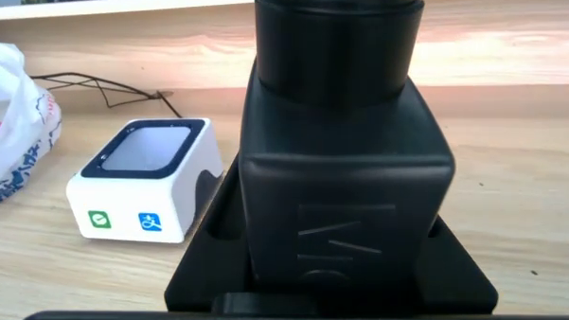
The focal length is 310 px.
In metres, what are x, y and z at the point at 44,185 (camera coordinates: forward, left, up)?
(0.372, 0.285, -0.030)

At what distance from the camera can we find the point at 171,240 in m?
0.263

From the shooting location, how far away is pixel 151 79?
63.5 cm

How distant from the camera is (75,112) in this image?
1.879ft

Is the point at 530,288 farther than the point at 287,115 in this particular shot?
Yes

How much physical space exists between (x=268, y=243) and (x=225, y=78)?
0.578 metres

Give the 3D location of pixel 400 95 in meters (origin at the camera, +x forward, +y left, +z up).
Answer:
(0.068, -0.025, 0.014)

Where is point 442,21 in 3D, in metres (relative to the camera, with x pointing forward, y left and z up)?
(0.459, -0.238, 0.209)

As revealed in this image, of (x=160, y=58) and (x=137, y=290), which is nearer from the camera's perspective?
(x=137, y=290)

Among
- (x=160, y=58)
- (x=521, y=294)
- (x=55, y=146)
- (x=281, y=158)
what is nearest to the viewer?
(x=281, y=158)

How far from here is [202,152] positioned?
30.2 centimetres

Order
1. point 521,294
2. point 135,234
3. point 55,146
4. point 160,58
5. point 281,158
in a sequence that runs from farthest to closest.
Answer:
1. point 160,58
2. point 55,146
3. point 135,234
4. point 521,294
5. point 281,158

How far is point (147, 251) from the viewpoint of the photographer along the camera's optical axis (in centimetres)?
26.6

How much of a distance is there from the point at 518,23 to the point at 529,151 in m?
0.220

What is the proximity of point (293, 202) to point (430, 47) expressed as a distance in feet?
1.698

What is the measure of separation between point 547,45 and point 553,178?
26.7 cm

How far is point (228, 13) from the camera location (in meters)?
0.534

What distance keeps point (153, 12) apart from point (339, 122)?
24.12 inches

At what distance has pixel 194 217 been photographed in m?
0.283

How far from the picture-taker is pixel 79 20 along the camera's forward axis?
0.587 m

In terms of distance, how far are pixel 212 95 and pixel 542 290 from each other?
0.553m

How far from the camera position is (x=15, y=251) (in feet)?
0.918

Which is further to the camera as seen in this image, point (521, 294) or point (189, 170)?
point (189, 170)
